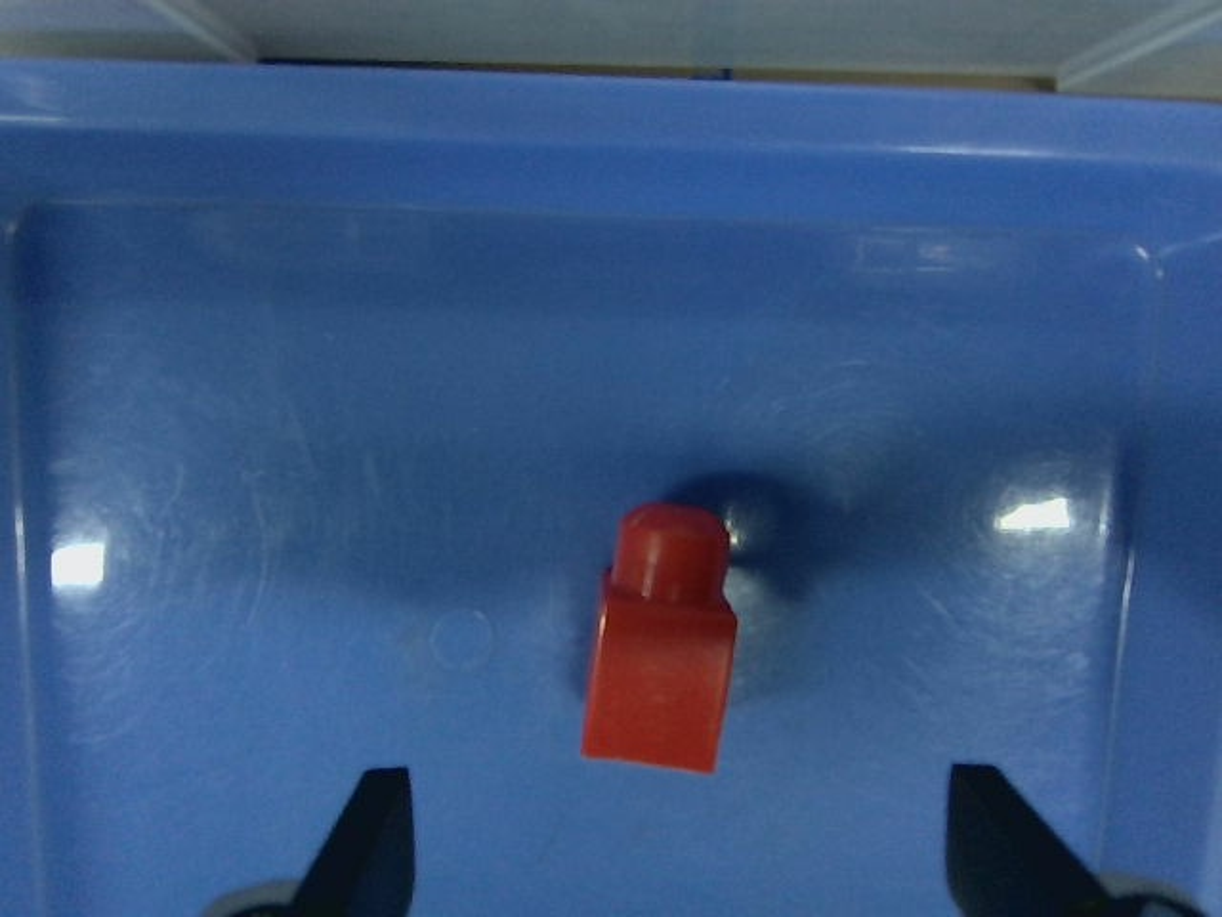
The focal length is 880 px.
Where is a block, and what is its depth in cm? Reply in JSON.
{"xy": [659, 648], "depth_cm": 18.9}
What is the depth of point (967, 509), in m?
0.219
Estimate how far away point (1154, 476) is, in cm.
21.8
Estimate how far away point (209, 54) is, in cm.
19.7
